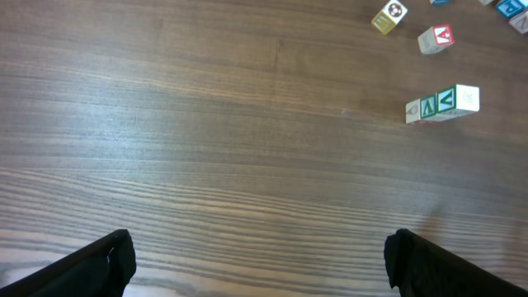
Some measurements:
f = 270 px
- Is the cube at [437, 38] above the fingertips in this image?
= yes
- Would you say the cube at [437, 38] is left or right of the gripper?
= right
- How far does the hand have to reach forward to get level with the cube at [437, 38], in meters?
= 0.347
